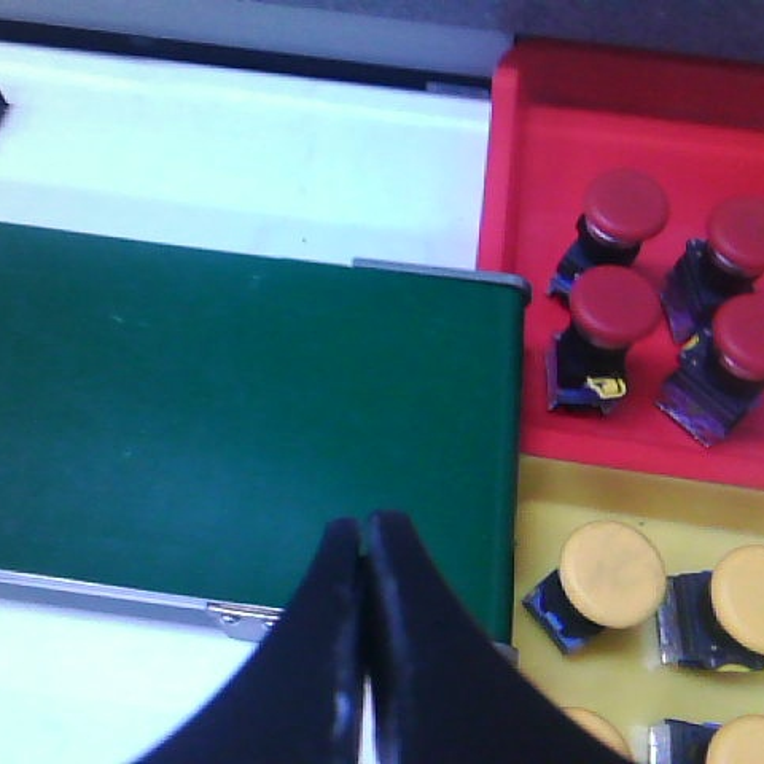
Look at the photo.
Of the yellow button at <610, 565> and the red button at <613, 303>, which sits deeper in the scene?
Options: the red button | the yellow button
-> the red button
What is the distance between the yellow button at <610, 565> and the red button at <613, 303>, measured point to point?
Options: 29.9 cm | 18.2 cm | 49.1 cm | 11.1 cm
-> 11.1 cm
Check whether the width of the red button at <613, 303> is under 6 cm.
Options: No | Yes
-> Yes
For this image, determine the depth of the red tray at <720, 131>.
Options: 47.2 cm | 26.2 cm | 14.5 cm | 8.1 cm
-> 47.2 cm
